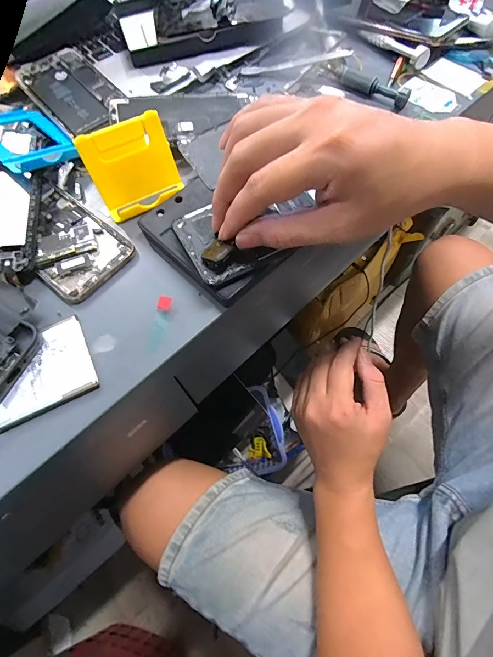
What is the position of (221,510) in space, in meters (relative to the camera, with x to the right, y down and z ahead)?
(-0.028, 0.203, 0.381)

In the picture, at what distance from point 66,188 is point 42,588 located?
832 mm

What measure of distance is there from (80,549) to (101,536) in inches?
1.74

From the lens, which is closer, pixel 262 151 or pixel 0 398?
pixel 262 151

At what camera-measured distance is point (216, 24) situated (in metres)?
0.381

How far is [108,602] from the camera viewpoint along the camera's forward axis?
793mm

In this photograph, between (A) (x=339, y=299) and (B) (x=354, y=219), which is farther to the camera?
(A) (x=339, y=299)

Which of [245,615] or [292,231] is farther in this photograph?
[245,615]

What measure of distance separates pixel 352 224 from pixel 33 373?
0.239 metres

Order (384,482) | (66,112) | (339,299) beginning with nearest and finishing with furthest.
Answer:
(66,112) < (339,299) < (384,482)

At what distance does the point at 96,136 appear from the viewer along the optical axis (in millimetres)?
273

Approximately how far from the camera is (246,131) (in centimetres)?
21.8

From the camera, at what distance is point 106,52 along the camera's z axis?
395mm

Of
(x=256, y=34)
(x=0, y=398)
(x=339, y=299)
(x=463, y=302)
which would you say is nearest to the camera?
(x=0, y=398)

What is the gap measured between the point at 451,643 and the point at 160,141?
495 mm

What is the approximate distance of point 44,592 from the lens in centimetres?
73.2

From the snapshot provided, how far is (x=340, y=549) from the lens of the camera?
319 millimetres

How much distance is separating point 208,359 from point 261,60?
511 mm

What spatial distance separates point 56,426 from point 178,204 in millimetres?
194

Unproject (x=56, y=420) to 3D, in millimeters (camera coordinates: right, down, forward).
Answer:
(-126, 61, 228)

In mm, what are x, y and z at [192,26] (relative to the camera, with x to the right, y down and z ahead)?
(-61, -341, 385)

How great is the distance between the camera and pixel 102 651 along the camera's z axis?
592 millimetres

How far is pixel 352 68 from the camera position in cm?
37.2
